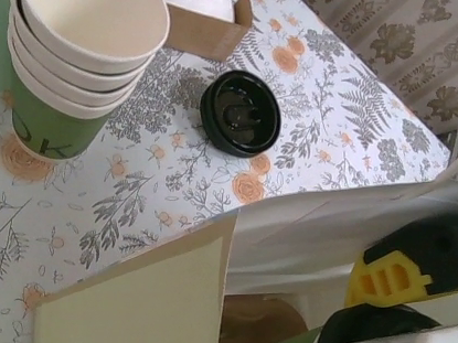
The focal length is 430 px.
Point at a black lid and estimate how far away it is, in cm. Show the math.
Location: (241, 120)
Edges: (211, 85), (271, 145)
Size in pixels = √((271 - 211)² + (145 - 85)²) = 85 px
Actual size ≈ 8.8 cm
Distance = focal length × actual size / size in pixels = 430 × 8.8 / 85 = 44.5 cm
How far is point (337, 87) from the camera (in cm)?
60.2
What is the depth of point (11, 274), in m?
0.322
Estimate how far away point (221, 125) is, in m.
0.433
